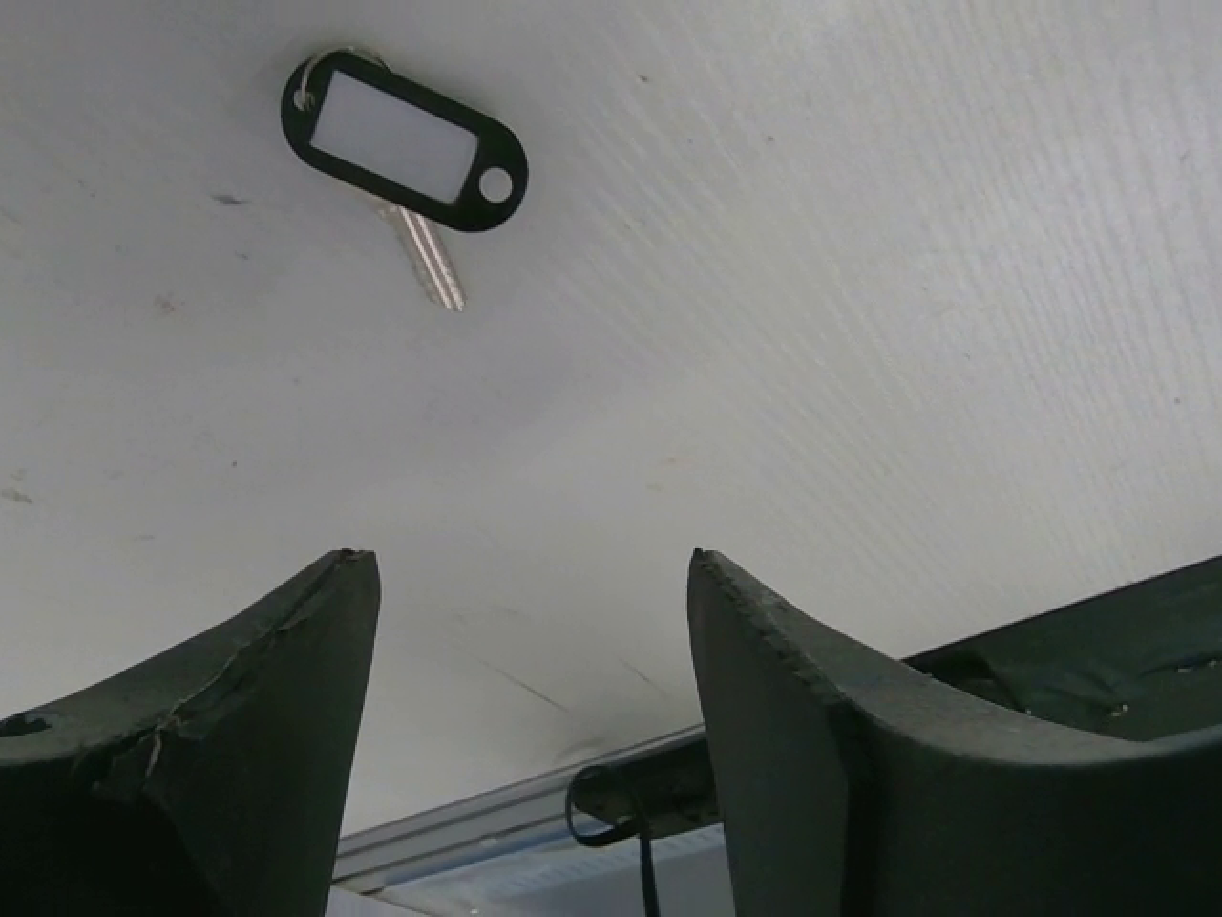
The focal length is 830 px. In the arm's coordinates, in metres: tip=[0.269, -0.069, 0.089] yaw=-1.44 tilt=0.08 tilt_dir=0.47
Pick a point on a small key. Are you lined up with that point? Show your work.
Small key: pixel (417, 234)
Where the gripper would land: (541, 323)
Gap right in the image ≈ -0.027 m
Gap up in the image ≈ 0.025 m
Image right, in the arm's axes = (cos(yaw), sin(yaw)) = (cos(-1.44), sin(-1.44)) = (0.130, -0.991)
Image up, in the arm's axes = (-sin(yaw), cos(yaw)) = (0.991, 0.130)
Move = gap right · image right + gap up · image up = -0.027 · (0.130, -0.991) + 0.025 · (0.991, 0.130) = (0.021, 0.030) m
New position = tip + move = (0.269, -0.069) + (0.021, 0.030) = (0.290, -0.039) m
Distance to move = √(0.021² + 0.030²) = 0.037 m
Lined up (within 0.02 m)? 0.037 ≥ 0.02, so no
